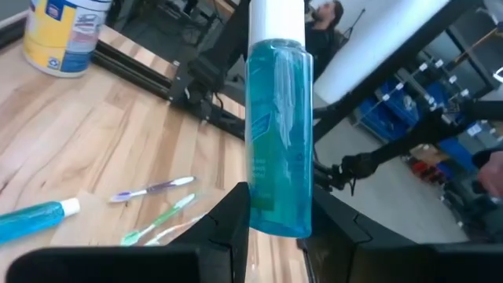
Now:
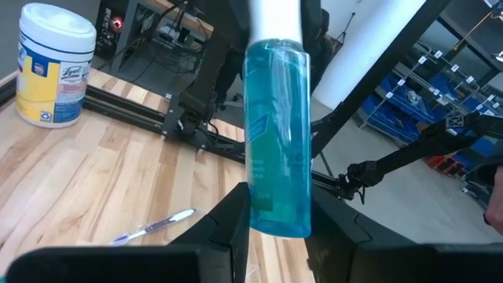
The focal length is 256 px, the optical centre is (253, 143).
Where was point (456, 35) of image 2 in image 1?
[459, 47]
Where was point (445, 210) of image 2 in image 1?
[421, 214]
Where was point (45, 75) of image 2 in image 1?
[58, 19]
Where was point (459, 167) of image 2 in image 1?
[440, 176]
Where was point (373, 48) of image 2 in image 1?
[378, 48]
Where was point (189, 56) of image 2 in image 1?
[194, 29]
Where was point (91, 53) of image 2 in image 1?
[108, 3]
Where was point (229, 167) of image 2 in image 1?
[230, 143]
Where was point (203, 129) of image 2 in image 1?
[209, 101]
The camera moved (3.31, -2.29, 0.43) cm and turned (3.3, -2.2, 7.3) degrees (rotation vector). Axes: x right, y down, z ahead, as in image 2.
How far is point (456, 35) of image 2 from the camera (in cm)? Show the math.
Same point in image 1: (459, 47)
Lens distortion: small
Without the rotation = (459, 47) rotated by (-3.3, 2.2, -7.3) degrees = (457, 35)
Disparity in x = 457 - 456 = 1 px, too small to triangulate
Depth by eye ~ 429.9 cm
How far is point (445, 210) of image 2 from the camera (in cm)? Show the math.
Same point in image 1: (421, 214)
Lens distortion: small
Without the rotation = (421, 214) rotated by (-3.3, 2.2, -7.3) degrees = (447, 209)
Disparity in x = 447 - 445 = 2 px, too small to triangulate
Depth by eye ~ 396.7 cm
